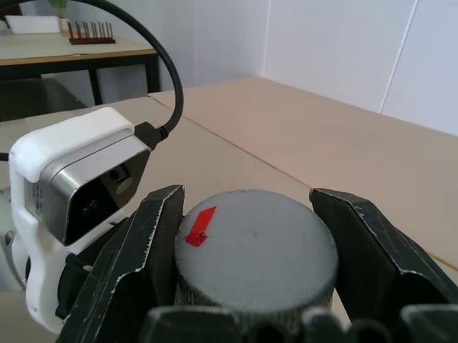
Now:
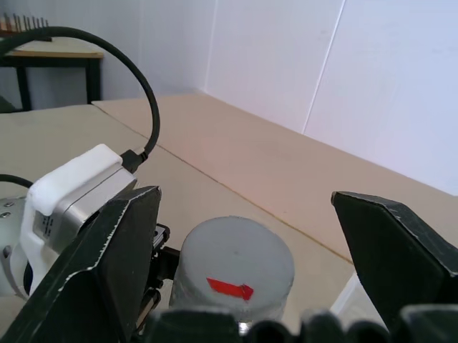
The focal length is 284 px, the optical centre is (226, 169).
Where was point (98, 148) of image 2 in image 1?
moved
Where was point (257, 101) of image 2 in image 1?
[320, 79]
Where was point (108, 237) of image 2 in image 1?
on the gripper
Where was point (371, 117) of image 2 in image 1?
out of view
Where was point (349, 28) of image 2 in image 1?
out of view
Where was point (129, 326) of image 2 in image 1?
on the gripper
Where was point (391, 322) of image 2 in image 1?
on the gripper
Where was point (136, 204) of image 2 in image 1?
on the gripper
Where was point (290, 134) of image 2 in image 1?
[361, 115]
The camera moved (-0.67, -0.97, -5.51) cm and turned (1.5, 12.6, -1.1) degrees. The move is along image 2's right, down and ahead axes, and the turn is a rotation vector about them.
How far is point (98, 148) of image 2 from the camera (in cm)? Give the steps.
Match in image 1: it moved, so can't triangulate
Depth by eye ≈ 14.2 cm
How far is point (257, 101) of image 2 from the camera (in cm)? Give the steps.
Match in image 1: (320, 79)
Lens distortion: small
Without the rotation = (320, 79) rotated by (-1.5, -12.6, 1.1) degrees = (255, 92)
Shift in y = 92 - 101 = -9 px, too small to triangulate
Depth by eye ≈ 83.0 cm
